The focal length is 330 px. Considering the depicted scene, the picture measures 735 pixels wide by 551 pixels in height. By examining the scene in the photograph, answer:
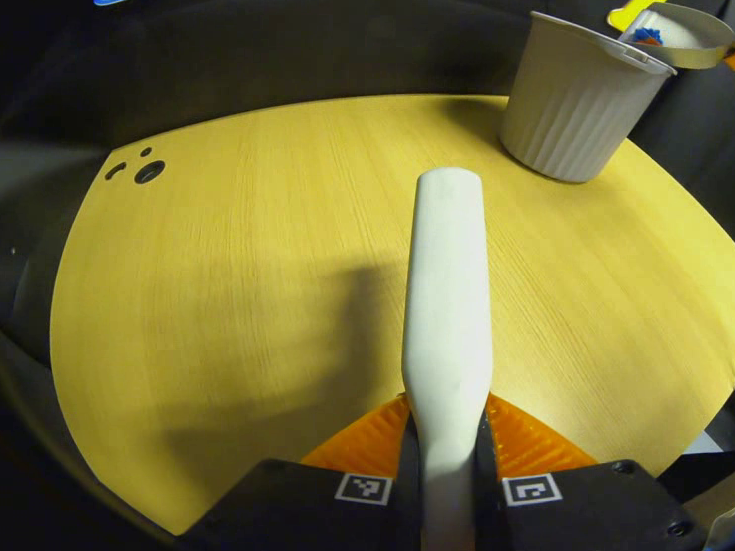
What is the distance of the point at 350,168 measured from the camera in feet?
1.18

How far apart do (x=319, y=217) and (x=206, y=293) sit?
0.14 metres

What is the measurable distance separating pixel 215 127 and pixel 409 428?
0.51m

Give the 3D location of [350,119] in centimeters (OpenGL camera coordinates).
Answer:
(-3.8, 26.0, -42.4)

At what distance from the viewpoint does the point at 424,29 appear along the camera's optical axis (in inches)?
12.93

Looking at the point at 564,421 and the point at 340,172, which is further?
the point at 340,172

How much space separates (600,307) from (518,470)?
0.848 feet

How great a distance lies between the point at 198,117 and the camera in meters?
0.39

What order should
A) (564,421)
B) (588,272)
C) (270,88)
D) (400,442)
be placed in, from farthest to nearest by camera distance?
(270,88)
(588,272)
(564,421)
(400,442)

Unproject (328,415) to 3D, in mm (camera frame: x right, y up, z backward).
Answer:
(-34, -115, -212)

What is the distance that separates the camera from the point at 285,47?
325 mm

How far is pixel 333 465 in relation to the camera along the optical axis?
85mm

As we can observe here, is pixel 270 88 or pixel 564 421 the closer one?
pixel 564 421

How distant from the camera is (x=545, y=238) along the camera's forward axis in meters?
0.30

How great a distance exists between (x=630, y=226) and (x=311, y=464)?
46.3 centimetres

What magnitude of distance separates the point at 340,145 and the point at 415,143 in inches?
4.04

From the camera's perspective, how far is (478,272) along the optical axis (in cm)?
11.4

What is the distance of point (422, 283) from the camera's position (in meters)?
0.12

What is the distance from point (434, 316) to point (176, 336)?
241mm

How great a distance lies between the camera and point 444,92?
461 millimetres

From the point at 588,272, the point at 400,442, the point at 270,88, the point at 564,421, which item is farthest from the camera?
the point at 270,88

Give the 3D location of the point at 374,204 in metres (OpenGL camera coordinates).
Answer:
(0.006, 0.084, -0.328)

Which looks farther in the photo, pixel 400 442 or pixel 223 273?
pixel 223 273
